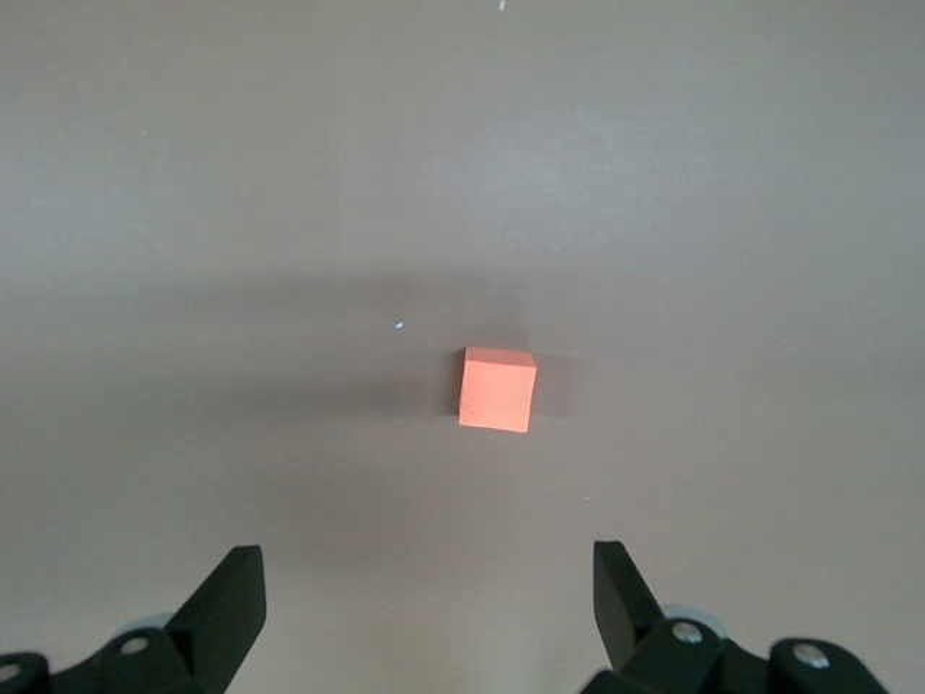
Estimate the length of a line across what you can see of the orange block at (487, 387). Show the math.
Actual span ≈ 6.6 cm
Edges: (459, 384), (534, 393)
Span in pixels = √((534 - 459)² + (393 - 384)²) = 76 px
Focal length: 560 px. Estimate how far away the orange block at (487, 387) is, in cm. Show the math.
Distance = focal length × actual span / span in pixels = 560 × 6.6 / 76 = 48.6 cm
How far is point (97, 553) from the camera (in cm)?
60.8
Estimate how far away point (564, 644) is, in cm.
62.2
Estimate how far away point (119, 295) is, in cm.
54.4
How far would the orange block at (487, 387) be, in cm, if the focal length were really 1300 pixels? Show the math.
Distance = focal length × actual span / span in pixels = 1300 × 6.6 / 76 = 112.9 cm
